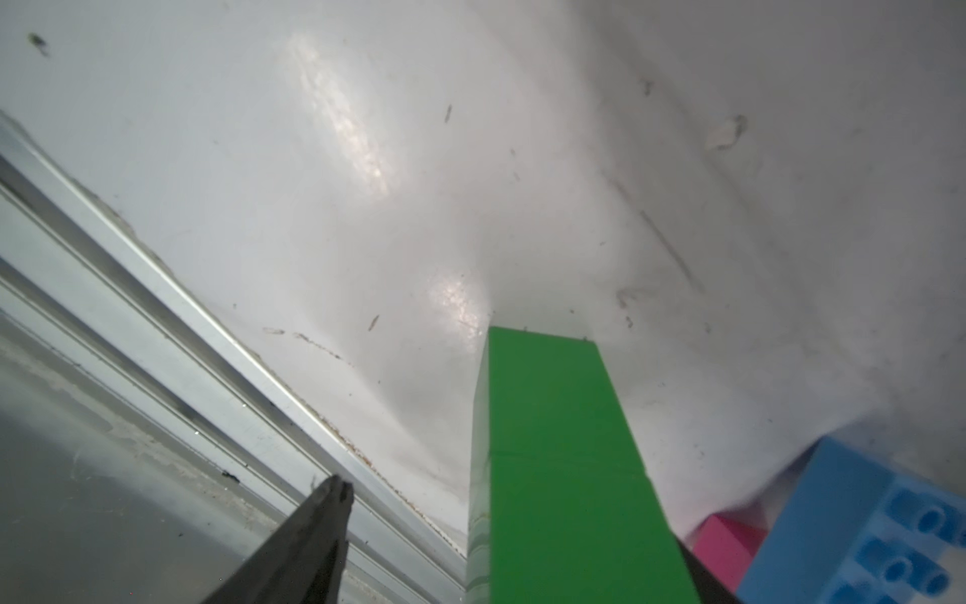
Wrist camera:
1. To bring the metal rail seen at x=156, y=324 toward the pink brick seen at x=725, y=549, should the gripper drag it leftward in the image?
no
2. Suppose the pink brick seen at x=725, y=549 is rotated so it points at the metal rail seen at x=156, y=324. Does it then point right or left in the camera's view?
left
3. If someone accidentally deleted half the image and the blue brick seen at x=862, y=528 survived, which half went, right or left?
left
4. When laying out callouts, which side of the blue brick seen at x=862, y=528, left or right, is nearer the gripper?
left
